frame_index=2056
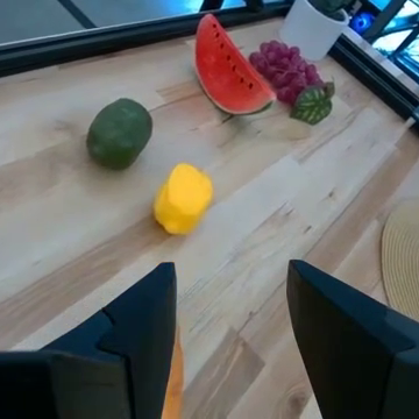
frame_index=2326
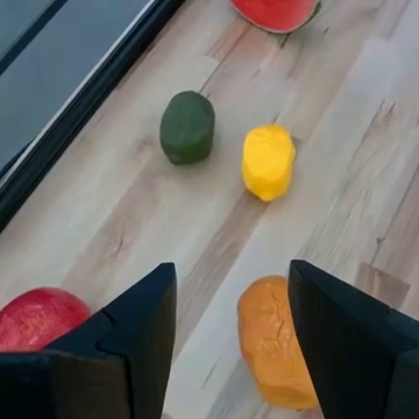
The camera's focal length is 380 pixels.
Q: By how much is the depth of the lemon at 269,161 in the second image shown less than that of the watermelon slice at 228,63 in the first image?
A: 12.8 centimetres
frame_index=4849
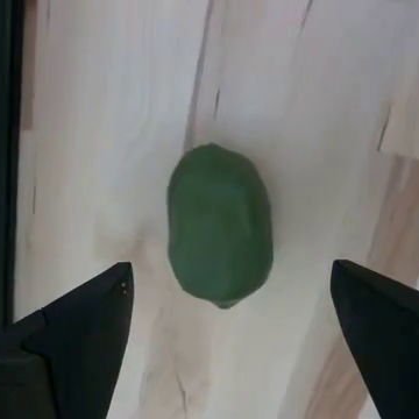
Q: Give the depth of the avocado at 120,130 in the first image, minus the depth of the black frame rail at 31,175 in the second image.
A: -7.2 centimetres
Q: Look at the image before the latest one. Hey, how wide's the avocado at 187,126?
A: 5.0 centimetres
